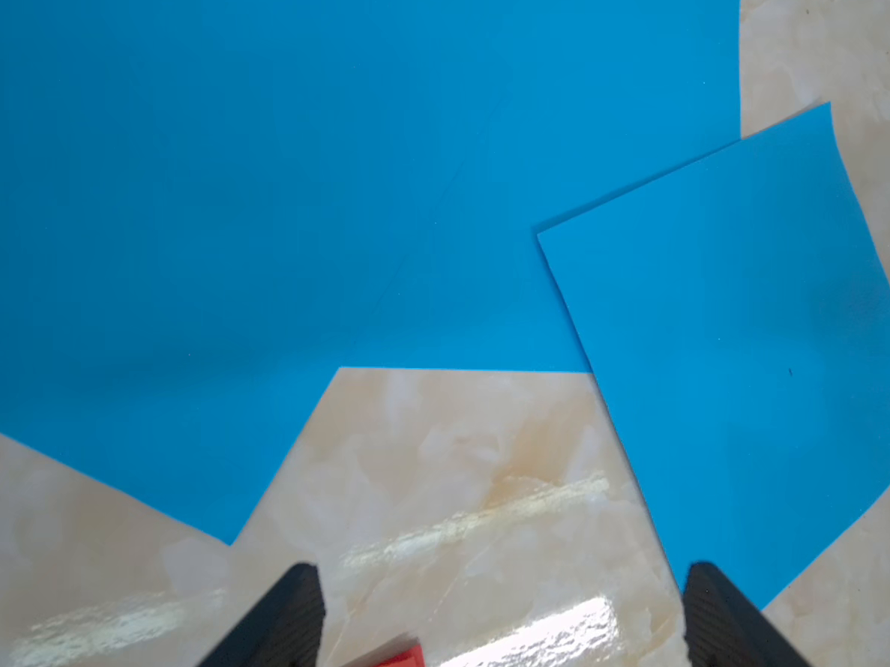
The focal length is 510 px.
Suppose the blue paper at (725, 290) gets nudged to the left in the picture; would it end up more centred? yes
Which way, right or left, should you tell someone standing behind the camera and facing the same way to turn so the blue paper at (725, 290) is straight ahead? right
